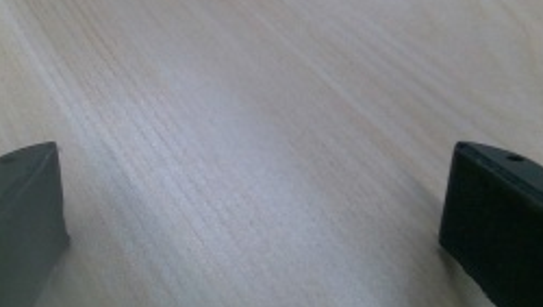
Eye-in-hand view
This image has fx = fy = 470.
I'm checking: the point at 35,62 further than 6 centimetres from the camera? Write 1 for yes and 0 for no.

1

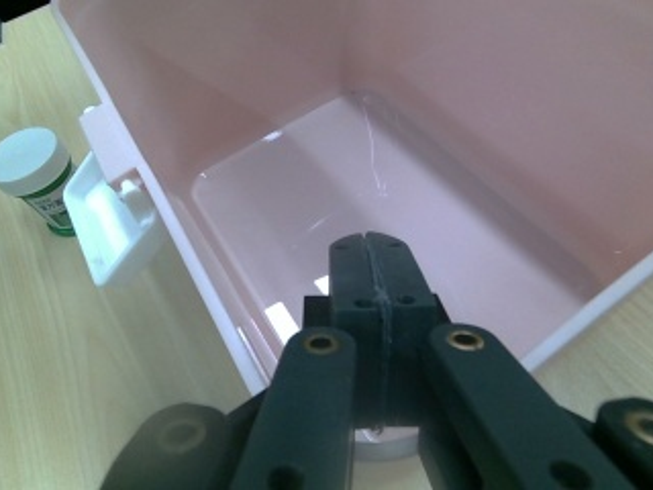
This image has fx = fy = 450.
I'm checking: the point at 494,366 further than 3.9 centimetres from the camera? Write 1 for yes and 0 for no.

1

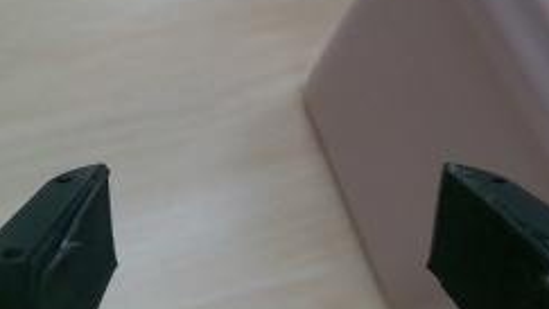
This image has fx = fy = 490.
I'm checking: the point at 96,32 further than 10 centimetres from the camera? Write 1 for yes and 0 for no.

1

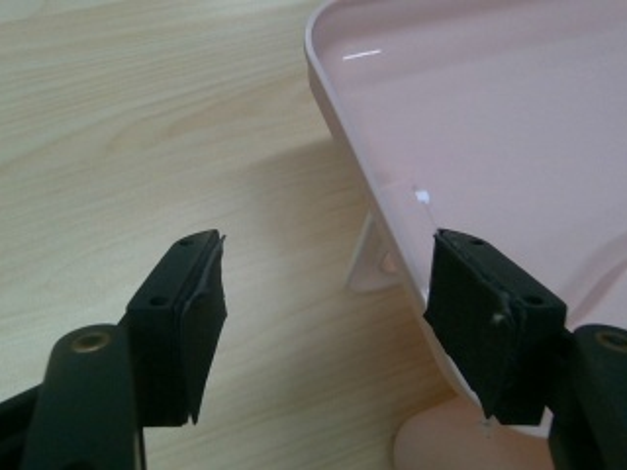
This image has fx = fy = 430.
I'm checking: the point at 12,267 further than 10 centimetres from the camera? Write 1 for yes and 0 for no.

1

